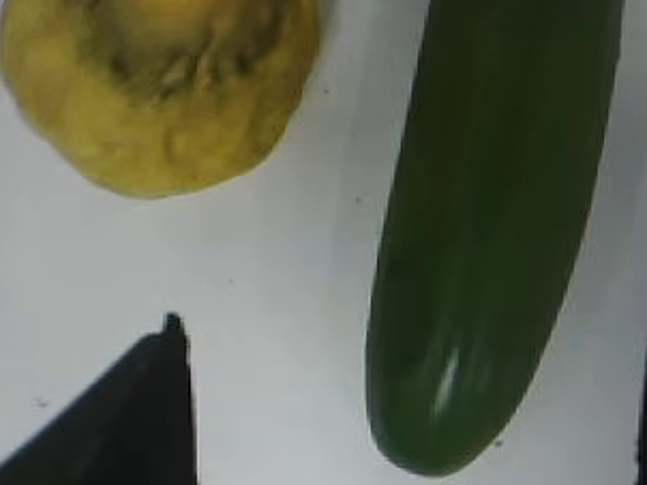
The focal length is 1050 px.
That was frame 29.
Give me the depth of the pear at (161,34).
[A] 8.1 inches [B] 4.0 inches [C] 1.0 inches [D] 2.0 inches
A
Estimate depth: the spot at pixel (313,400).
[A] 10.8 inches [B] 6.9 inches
A
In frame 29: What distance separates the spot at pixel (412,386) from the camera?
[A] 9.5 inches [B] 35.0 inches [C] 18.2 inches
A
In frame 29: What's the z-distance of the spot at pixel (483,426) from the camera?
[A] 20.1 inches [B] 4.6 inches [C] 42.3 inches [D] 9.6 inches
D
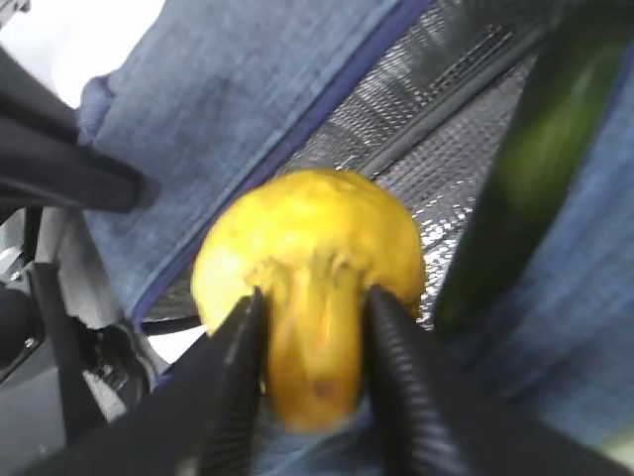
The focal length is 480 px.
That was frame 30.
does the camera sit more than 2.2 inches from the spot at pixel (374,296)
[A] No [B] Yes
B
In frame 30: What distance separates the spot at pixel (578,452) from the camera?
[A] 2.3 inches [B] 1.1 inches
A
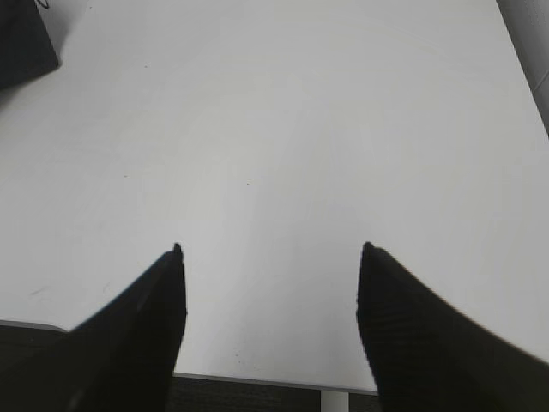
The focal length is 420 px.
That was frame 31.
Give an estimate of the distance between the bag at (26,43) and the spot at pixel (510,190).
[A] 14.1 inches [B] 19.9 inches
B
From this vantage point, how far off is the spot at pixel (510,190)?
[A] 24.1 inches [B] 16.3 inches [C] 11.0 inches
B
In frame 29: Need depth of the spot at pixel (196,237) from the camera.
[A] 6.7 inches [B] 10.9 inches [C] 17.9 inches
B
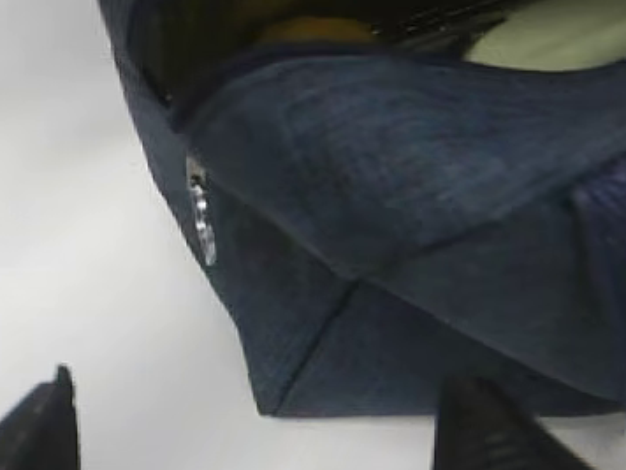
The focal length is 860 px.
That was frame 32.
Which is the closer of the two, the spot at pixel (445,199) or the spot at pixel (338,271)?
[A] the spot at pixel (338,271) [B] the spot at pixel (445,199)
B
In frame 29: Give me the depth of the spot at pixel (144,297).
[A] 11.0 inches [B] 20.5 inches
A
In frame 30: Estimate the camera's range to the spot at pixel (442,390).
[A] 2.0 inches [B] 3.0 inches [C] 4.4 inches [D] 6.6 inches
B
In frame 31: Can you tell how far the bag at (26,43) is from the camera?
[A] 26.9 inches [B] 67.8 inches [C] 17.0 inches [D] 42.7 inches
C
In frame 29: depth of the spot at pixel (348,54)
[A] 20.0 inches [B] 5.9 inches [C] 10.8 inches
C
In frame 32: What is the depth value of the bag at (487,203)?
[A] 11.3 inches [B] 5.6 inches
B
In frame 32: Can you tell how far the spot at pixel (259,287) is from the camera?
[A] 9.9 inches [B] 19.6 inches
A
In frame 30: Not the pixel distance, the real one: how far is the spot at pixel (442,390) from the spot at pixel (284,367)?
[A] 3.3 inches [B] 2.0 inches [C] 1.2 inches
C
